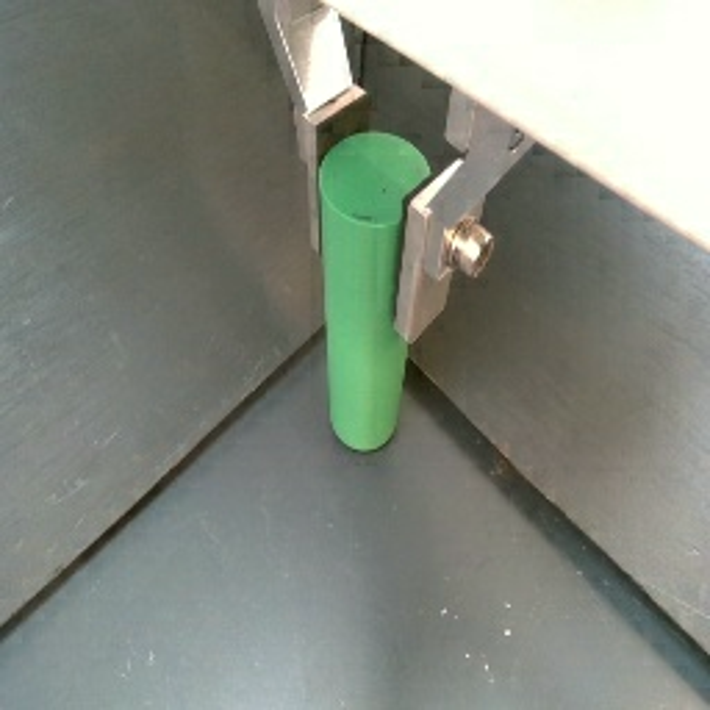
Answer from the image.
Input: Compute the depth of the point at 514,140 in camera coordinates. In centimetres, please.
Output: Approximately 9.4 cm.
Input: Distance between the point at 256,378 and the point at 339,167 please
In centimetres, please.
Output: 10.3 cm
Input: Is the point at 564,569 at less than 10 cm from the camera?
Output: no
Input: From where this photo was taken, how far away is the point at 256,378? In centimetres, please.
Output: About 20.9 cm.
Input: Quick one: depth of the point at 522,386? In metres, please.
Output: The depth is 0.183 m.
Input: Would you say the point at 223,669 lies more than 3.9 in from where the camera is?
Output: yes
